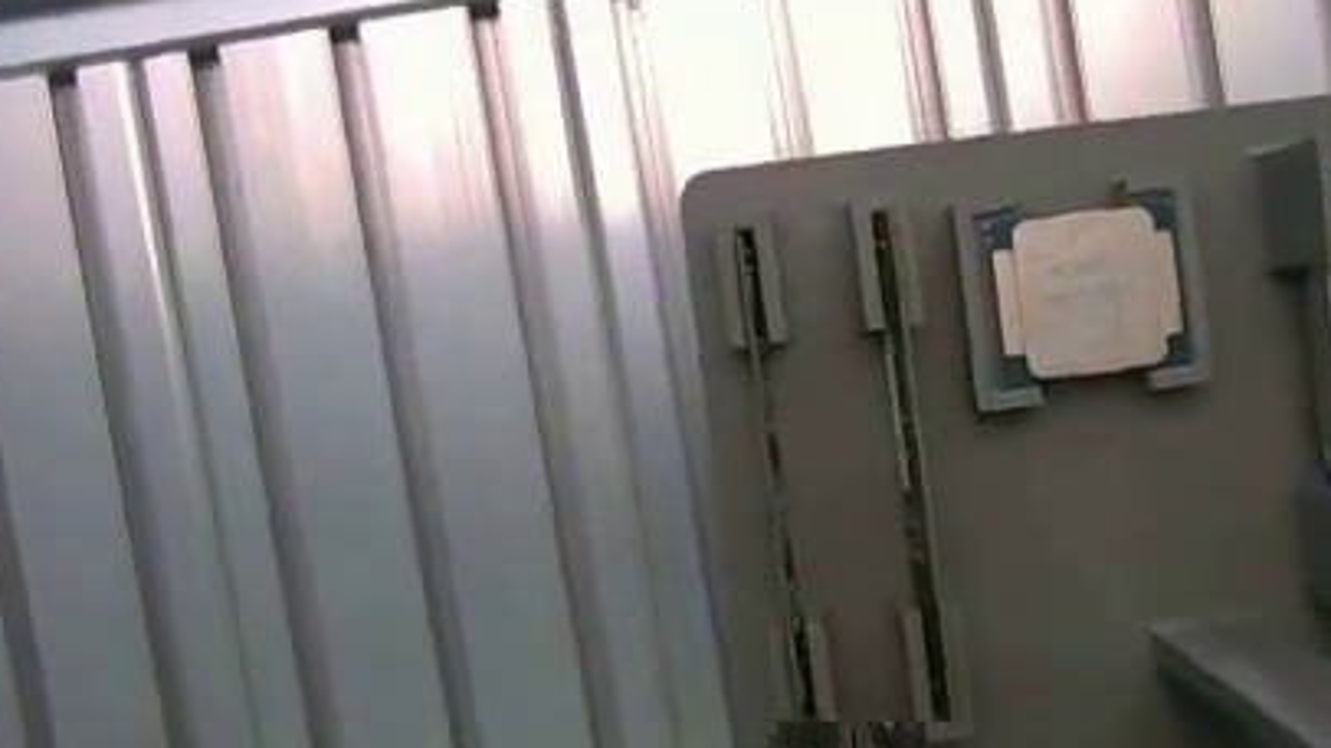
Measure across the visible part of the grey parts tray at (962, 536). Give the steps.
True span ≈ 17.1 cm
Edges: (714, 528), (1317, 463)
Apparent span = √((1317 - 714)² + (528 - 463)²) = 606 px
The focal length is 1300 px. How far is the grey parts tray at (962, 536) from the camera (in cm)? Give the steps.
Distance from the camera = focal length × true span / apparent span = 1300 × 17.1 / 606 = 36.7 cm
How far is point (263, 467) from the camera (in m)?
0.363
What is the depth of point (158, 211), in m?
0.363
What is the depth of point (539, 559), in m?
0.365
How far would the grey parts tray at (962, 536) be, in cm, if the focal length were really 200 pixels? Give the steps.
Distance from the camera = focal length × true span / apparent span = 200 × 17.1 / 606 = 5.6 cm
